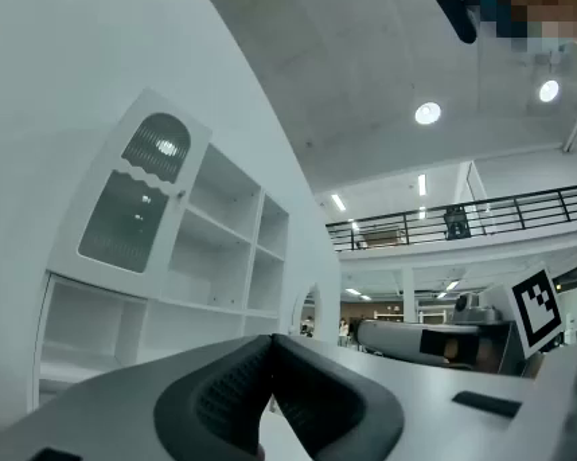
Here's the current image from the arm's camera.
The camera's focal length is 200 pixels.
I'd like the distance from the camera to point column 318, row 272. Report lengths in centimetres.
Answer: 223.0cm.
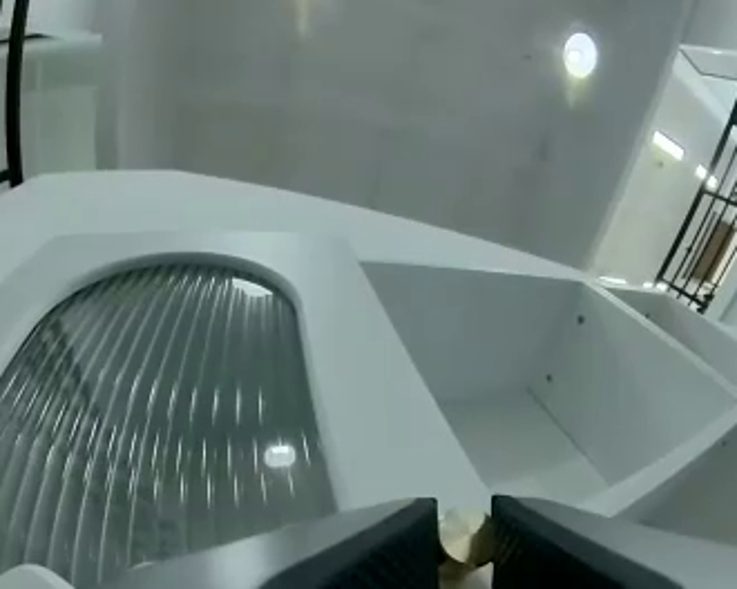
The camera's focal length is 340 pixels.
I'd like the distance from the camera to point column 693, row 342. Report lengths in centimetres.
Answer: 47.5cm.
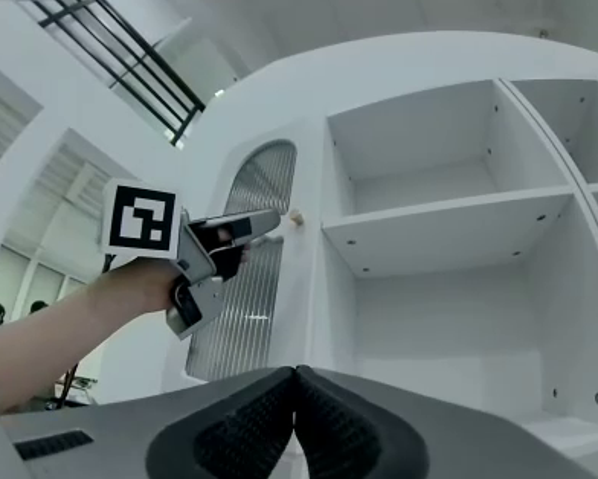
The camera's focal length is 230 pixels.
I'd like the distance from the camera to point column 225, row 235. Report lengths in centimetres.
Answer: 23.9cm.
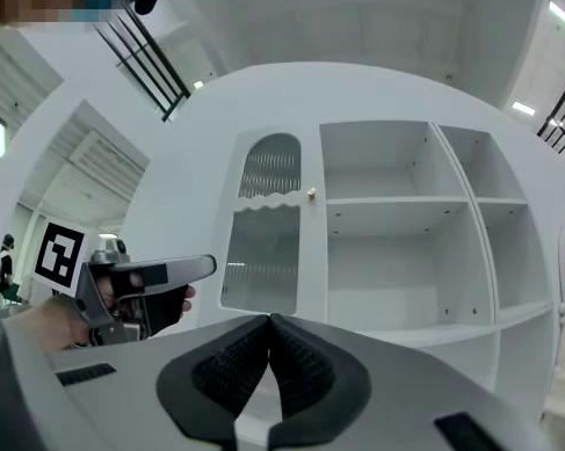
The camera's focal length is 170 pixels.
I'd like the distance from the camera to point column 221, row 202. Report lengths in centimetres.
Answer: 49.9cm.
